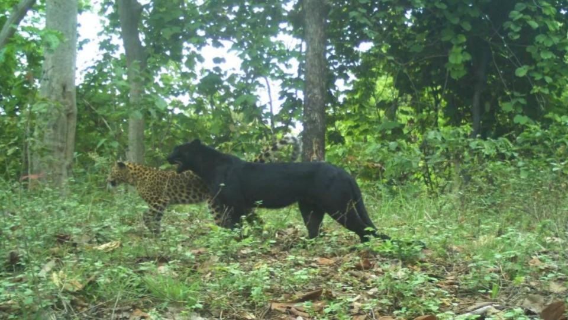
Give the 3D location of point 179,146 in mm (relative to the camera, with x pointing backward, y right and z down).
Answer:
(-9211, -1415, -180)

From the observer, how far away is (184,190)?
362 inches

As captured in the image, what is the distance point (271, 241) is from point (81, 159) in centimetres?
731

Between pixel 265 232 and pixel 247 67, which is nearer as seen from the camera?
pixel 265 232

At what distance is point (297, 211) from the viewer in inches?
396

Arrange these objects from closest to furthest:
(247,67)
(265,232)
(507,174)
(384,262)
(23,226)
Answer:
(23,226) → (384,262) → (265,232) → (507,174) → (247,67)

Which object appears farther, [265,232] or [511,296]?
[265,232]

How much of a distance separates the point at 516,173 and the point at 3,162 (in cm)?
751

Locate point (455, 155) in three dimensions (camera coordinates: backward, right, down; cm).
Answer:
(-1119, 283, -7)

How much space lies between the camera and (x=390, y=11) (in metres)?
13.7

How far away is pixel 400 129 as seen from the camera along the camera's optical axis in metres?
13.5

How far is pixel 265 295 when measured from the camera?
5.04m

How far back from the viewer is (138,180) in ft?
31.3

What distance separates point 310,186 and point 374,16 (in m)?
6.15

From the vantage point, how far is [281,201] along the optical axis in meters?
8.17

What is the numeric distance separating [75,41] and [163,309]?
242 inches

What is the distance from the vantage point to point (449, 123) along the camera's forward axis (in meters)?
14.6

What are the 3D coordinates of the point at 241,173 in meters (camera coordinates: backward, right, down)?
(-8.45, -0.53, 0.17)

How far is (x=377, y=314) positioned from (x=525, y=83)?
10255 mm

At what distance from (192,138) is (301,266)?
753 centimetres

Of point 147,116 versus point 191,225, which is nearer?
point 191,225

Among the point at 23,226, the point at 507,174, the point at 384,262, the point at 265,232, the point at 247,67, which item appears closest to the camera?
the point at 23,226

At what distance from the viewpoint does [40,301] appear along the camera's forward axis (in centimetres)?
420
